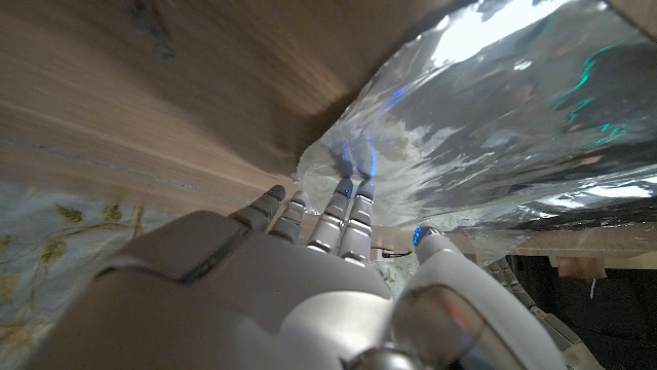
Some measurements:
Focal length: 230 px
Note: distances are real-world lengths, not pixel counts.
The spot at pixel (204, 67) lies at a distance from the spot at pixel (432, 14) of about 0.087 meters.
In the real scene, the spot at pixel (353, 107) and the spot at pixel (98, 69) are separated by 0.114 meters, point to point.
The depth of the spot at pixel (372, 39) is 0.077 meters.
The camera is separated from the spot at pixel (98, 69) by 0.101 meters.
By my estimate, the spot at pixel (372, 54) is 0.083 meters from the camera.
